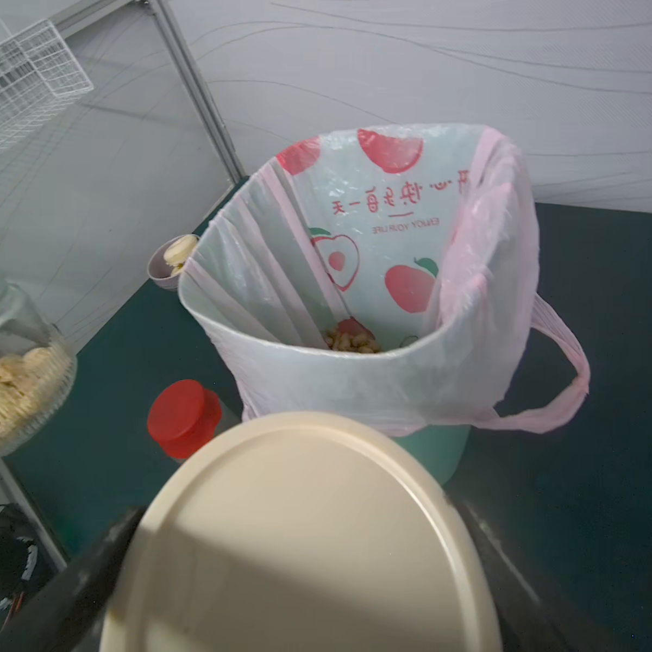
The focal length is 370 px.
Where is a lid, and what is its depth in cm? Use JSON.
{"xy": [302, 541], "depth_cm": 8.9}
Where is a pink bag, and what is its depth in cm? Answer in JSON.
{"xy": [378, 227], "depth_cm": 35.1}
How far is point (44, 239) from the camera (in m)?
0.689
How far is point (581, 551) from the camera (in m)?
0.311
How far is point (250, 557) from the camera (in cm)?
8.8
